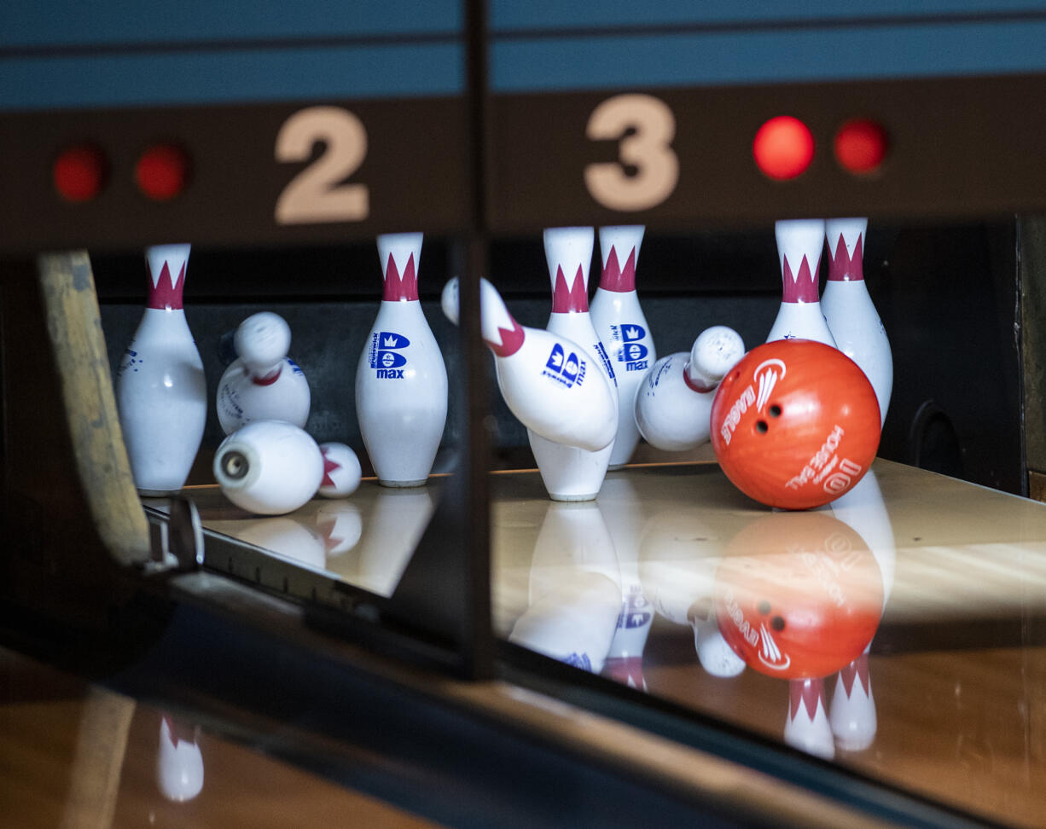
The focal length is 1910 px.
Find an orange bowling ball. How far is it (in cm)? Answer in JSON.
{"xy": [795, 424], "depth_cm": 243.6}
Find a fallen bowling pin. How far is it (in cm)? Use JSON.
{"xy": [544, 375], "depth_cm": 235.5}
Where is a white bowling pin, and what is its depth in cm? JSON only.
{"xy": [578, 328], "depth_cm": 260.3}
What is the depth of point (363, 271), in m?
3.070
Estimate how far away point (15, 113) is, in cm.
163.2
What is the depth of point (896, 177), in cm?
166.2
